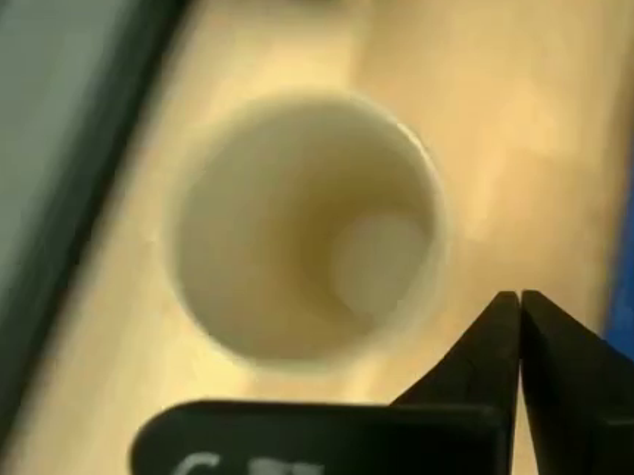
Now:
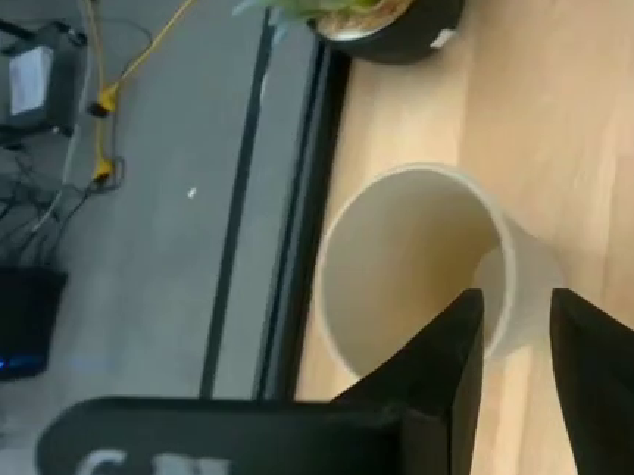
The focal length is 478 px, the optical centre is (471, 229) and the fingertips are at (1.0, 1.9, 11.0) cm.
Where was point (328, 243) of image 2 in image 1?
[188, 188]
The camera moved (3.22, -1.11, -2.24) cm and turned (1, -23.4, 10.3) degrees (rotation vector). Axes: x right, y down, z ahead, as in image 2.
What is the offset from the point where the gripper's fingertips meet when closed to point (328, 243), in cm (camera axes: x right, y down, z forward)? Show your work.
Match in image 1: (188, 188)
Lens distortion: small
Corrected for the turn = (188, 188) rotated by (-1, 23.4, -10.3) degrees = (408, 230)
Parallax in x = 408 - 328 = 80 px
Pixels from centre = 408 - 471 = -63 px
Depth = (focal length * move right - pixels from centre * move ahead) / parallax = (478 * 3.22 - (-63) * (-2.24)) / 80 = (1539.16 - 141.12) / 80 = 1398.04 / 80 = 17.5 cm
Right of the camera = (x - centre x) * depth / focal length = (328 - 471) * 17.5 / 478 = -5.2 cm
Down from the camera = (y - centre y) * depth / focal length = (243 - 229) * 17.5 / 478 = 0.5 cm
Offset = (right, down, depth) - fingertips = (-5.2, 0.5, 17.5) - (1.0, 1.9, 11.0) = (-6.2, -1.4, 6.5) cm
Between the fingers? no
